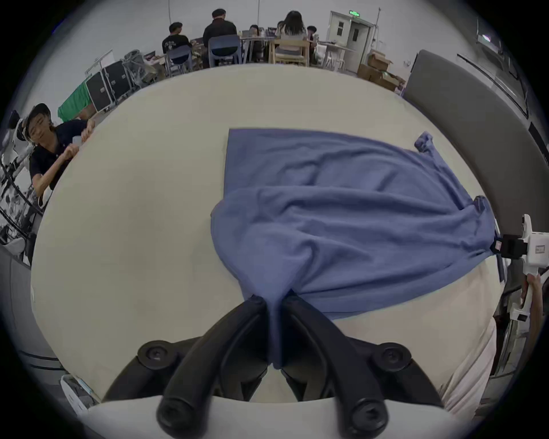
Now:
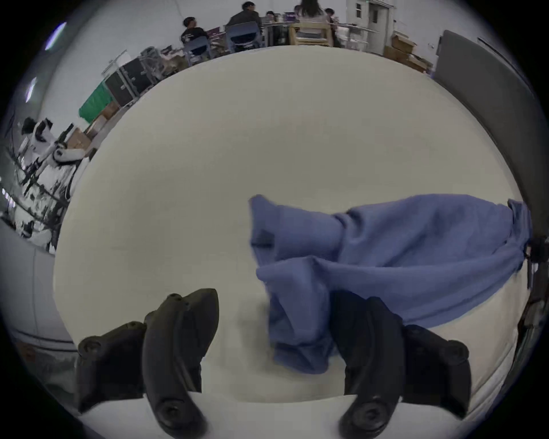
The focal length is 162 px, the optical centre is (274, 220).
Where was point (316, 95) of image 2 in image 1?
[278, 118]
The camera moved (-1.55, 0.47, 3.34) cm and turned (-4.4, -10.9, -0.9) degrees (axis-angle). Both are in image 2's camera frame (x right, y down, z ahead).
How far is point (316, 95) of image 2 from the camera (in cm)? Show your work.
In image 1: (278, 118)
Lens distortion: too large to triangulate
Depth ≈ 26.3 cm
